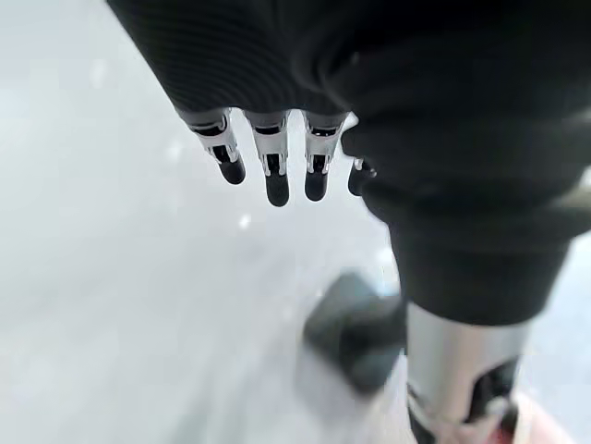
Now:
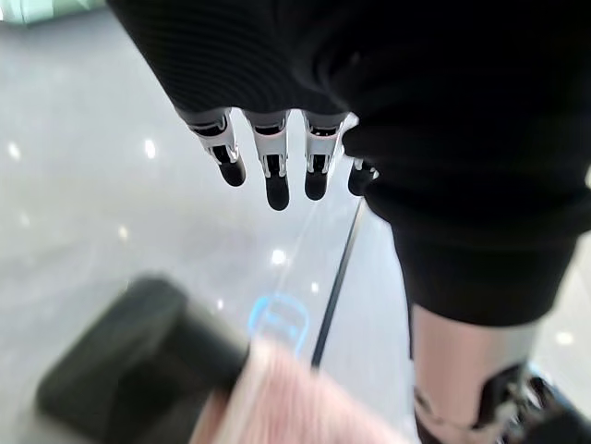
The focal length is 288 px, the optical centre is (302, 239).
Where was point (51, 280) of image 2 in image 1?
[290, 260]
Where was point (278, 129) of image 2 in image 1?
on the gripper
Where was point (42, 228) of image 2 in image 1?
[284, 227]
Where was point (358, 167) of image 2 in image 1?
on the gripper
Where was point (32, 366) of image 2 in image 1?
[285, 309]
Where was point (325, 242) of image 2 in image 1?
hidden
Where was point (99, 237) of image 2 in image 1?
[310, 235]
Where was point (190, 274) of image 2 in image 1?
[361, 265]
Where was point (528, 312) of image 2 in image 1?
on the gripper
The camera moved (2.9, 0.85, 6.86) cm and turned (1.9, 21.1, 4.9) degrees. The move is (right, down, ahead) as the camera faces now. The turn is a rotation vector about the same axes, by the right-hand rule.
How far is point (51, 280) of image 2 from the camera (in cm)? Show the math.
Match in image 1: (290, 260)
Lens distortion: small
Without the rotation = (290, 260) rotated by (-1.9, -21.1, -4.9) degrees = (179, 278)
Disparity in x = 179 − 51 = 128 px
Pixels from centre = 179 − 302 = -123 px
Depth = (focal length × move right − pixels from centre × move ahead) / disparity = (288 × 2.9 − (-123) × 6.86) / 128 = (835.2 − (-843.78)) / 128 = 1678.98 / 128 = 13.1 cm
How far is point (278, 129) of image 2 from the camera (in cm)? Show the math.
Match in image 1: it moves with the camera, so can't triangulate
Depth by eye ≈ 13.6 cm
